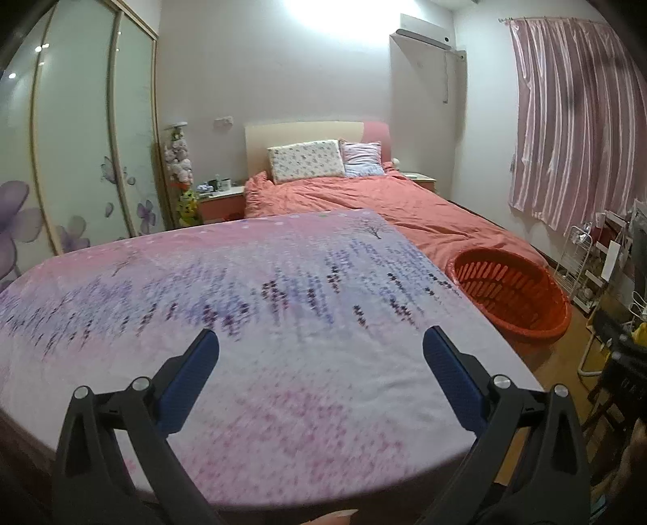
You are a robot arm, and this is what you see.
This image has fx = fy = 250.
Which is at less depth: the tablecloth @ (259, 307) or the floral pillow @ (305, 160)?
The tablecloth.
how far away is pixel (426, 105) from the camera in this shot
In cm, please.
About 235.1 centimeters.
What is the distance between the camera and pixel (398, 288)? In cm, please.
About 34.4 centimeters.
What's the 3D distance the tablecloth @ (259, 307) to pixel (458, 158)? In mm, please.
About 3407 millimeters.
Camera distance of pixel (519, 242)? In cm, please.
About 105.7 centimeters.
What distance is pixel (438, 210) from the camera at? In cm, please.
About 146.2 centimeters.
